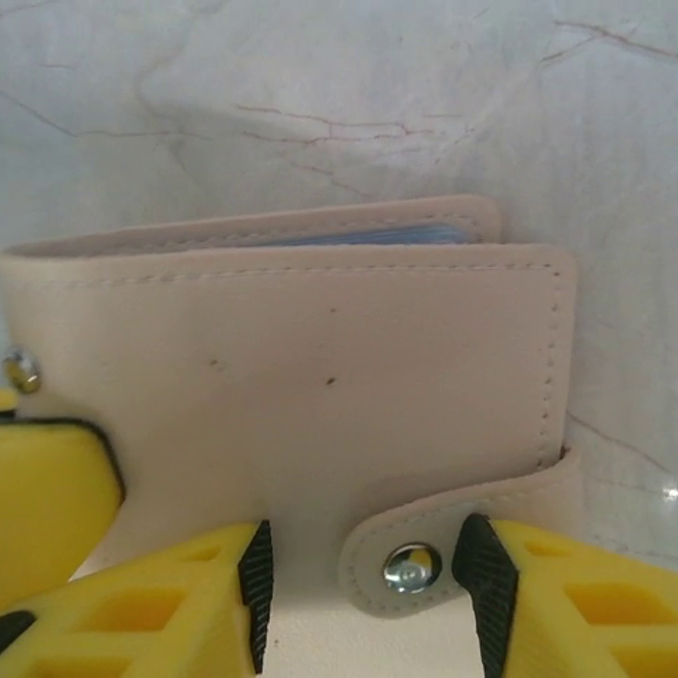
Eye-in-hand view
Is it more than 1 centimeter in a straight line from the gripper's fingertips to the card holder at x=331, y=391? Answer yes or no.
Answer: yes
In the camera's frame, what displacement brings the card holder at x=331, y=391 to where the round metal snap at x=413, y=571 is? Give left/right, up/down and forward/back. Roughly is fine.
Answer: right 1 centimeter / down 3 centimeters / forward 1 centimeter
